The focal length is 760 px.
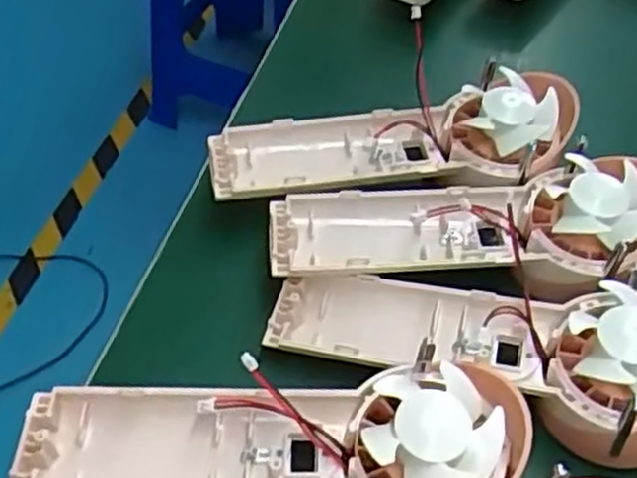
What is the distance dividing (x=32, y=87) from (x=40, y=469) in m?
1.511

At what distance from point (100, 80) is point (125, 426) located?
136.2 cm

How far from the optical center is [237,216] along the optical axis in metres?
0.356

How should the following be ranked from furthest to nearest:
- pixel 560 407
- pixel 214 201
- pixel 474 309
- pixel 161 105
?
pixel 161 105 → pixel 214 201 → pixel 474 309 → pixel 560 407

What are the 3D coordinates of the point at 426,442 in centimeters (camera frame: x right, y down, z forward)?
(3.7, 7.0, 25.8)

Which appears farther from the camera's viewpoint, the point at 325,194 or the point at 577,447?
the point at 325,194

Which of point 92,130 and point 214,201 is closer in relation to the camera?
point 214,201

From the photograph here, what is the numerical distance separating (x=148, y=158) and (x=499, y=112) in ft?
3.859

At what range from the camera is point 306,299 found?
330 millimetres

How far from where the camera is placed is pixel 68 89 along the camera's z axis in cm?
157.8

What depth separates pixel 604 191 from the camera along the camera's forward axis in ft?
1.091

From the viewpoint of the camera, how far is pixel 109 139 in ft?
4.641

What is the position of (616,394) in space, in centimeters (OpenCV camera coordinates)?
(11.3, 5.9, 28.2)

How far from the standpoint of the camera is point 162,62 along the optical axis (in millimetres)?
1381

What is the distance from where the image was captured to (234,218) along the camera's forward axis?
1.172 feet

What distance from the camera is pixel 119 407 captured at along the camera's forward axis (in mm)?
283

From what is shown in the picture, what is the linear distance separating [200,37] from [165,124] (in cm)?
25.4

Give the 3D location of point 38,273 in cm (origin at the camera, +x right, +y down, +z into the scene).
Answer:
(-44.7, 5.4, 123.4)

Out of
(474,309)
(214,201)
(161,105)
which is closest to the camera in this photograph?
(474,309)

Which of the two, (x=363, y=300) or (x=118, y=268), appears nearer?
(x=363, y=300)

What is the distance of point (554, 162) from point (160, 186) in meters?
1.186

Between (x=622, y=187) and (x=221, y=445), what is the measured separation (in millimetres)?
203

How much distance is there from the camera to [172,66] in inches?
54.11
